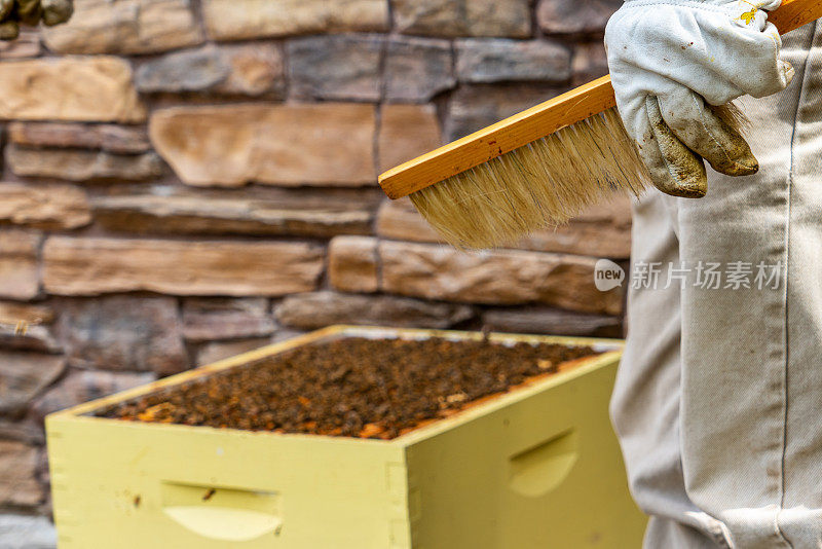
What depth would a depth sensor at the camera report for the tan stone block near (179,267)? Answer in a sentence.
As far as I can tell, the tan stone block near (179,267) is 2.10 m from the camera.
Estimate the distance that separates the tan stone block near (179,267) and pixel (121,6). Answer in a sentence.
A straight line from the tan stone block near (179,267) to pixel (121,6) would be 0.37 m long.
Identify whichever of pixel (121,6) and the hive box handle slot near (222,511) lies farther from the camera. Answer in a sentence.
Of the pair pixel (121,6) and the hive box handle slot near (222,511), the one farther out is pixel (121,6).
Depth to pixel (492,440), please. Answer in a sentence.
Seen from the camera, pixel (492,440) lies at a depth of 1.60 m.
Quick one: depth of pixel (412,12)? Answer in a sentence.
Along the camera's viewing axis, pixel (412,12) is 1.92 m out.
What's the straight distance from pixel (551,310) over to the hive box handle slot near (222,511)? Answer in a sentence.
The straight-line distance between pixel (551,310) and the hive box handle slot near (222,511) is 0.56 m.
